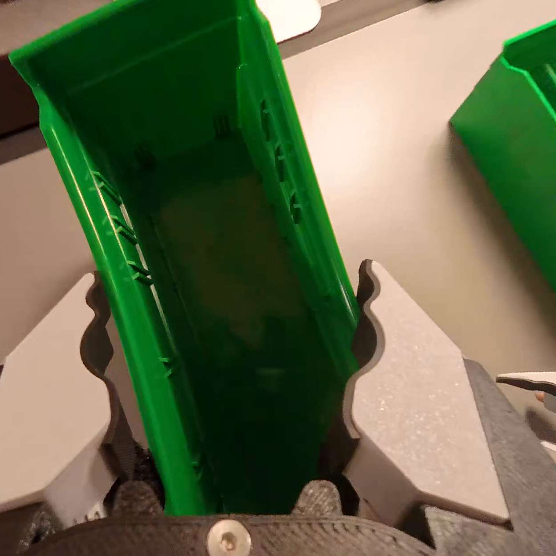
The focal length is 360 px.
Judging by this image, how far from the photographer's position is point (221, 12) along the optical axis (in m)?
0.17

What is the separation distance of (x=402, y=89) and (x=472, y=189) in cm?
14.6

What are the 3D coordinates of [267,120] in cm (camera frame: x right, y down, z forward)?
(-0.8, -7.7, 18.5)

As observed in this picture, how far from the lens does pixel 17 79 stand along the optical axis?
386 millimetres

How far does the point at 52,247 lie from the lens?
0.35 meters

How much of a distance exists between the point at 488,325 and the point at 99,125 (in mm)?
421

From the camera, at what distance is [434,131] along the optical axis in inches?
18.49

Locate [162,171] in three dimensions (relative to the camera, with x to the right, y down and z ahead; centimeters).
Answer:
(-8.5, -7.5, 25.4)

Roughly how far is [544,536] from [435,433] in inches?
0.77

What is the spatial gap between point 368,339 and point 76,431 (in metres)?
0.07

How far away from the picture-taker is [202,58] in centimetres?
18.9

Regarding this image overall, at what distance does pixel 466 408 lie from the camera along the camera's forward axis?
3.12 inches

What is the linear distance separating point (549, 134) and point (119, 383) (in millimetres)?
466

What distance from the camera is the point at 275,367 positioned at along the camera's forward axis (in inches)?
8.91

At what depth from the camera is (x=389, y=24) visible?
0.49m

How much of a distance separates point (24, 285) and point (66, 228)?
0.241ft

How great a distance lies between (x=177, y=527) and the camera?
0.05 m

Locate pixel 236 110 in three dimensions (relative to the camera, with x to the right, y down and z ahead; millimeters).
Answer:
(-29, -105, 234)
